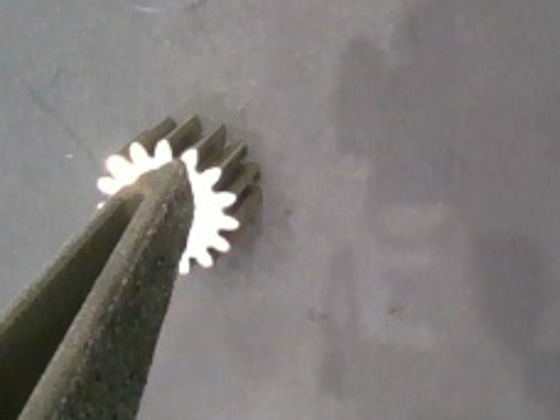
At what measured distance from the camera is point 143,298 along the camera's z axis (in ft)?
0.368

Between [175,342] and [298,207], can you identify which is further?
[175,342]

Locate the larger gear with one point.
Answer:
[200,197]

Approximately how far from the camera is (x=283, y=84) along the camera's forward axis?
29.2cm

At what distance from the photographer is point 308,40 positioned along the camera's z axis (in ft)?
0.930

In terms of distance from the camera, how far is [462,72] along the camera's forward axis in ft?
0.896

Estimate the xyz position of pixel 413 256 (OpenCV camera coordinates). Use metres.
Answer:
(0.052, 0.018, 0.306)

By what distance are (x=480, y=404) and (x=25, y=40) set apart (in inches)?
8.89

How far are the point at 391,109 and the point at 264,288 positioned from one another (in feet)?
0.304

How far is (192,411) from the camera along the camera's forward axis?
1.188 feet

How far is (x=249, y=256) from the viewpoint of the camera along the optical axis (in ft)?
1.062

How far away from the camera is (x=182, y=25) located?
0.962 feet

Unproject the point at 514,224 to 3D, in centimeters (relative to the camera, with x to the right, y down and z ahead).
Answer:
(8.8, 0.6, 29.0)

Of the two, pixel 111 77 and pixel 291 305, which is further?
pixel 291 305

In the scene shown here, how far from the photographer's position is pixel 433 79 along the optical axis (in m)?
0.277

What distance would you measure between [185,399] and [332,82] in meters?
0.159

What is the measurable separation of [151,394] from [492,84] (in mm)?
202
